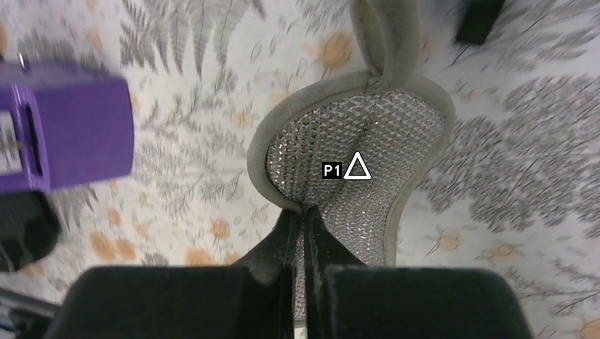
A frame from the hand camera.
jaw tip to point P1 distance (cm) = 4.1
